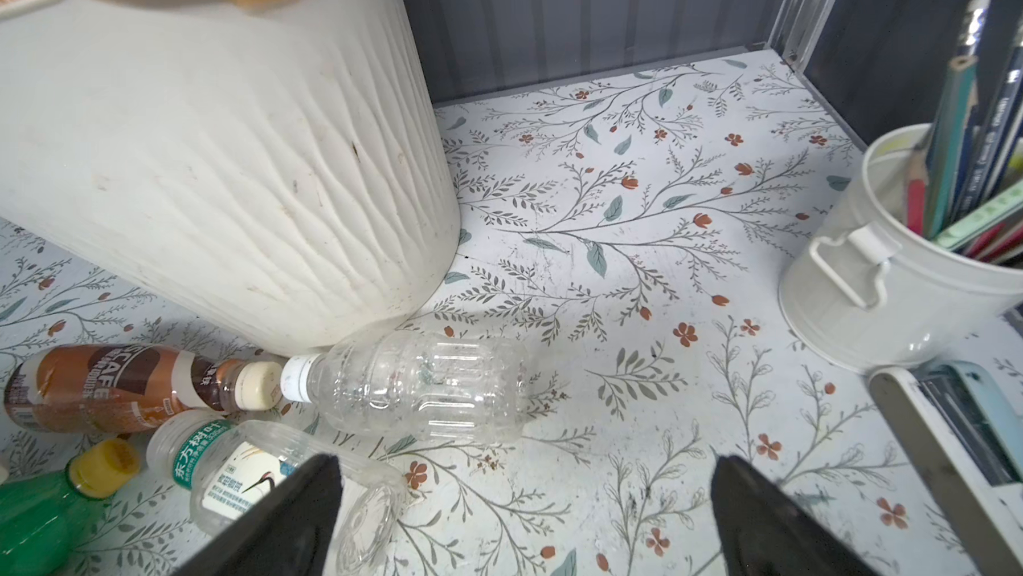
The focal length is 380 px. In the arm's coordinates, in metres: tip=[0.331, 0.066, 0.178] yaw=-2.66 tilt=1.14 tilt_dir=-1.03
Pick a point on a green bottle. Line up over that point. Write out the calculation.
Green bottle: at (93, 480)
Spot straight below the gripper: (559, 535)
Offset right in the picture ≈ -0.288 m
Offset up in the picture ≈ 0.028 m
Picture right, in the arm's axes = (cos(yaw), sin(yaw)) = (cos(-2.66), sin(-2.66)) = (-0.886, -0.463)
Picture up, in the arm's axes = (-sin(yaw), cos(yaw)) = (0.463, -0.886)
Move = offset right × picture right + offset up × picture up = -0.288 × (-0.886, -0.463) + 0.028 × (0.463, -0.886) = (0.268, 0.109) m
Goal = tip + move = (0.331, 0.066) + (0.268, 0.109) = (0.599, 0.175) m
Distance to move = √(0.268² + 0.109²) = 0.289 m
Lined up already (within 0.02 m)? 0.289 ≥ 0.02, so no
